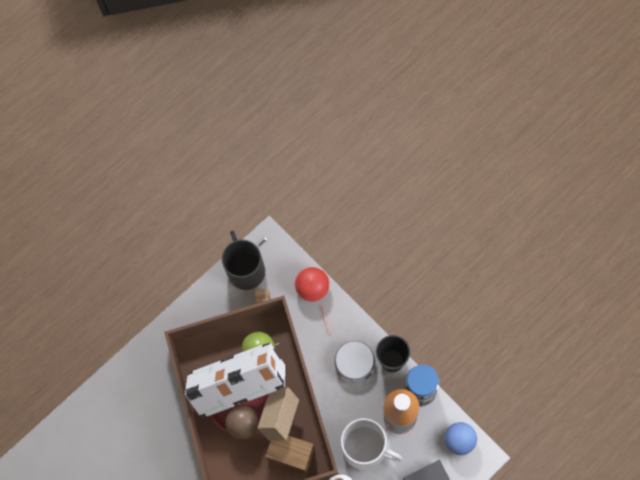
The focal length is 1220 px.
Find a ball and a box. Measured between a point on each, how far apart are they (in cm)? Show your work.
Ball: pixel (242, 422), depth ≈ 242.7 cm
Box: pixel (278, 414), depth ≈ 240.4 cm
Gap across the image ≈ 7.5 cm
Depth gap = 242.7 - 240.4 = 2.3 cm
Distance = √(gap across the image² + depth gap²) = √(7.5² + 2.3²) = 7.8 cm
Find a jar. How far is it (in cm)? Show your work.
Position in the image: (422, 384)
Opposite edges: (411, 370), (434, 396)
Apparent size = √((434 - 411)² + (396 - 370)²) = 35 px
Real size ≈ 6.9 cm
Depth = focal length × real size / apparent size = 1220 × 6.9 / 35 = 240.5 cm
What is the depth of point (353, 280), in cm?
340.8
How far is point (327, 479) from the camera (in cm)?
247.4
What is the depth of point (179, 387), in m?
2.48
